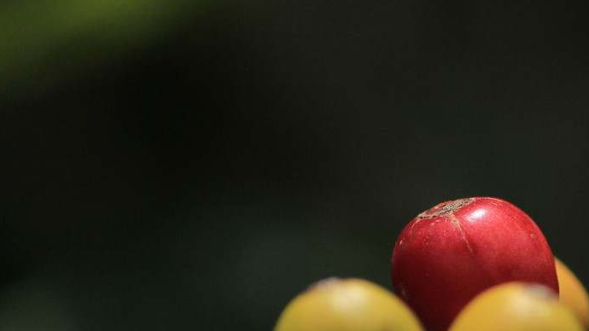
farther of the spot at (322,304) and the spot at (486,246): the spot at (486,246)
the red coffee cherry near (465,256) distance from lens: 15.6 cm
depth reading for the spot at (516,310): 12.9 cm
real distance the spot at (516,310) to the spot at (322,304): 1.7 cm
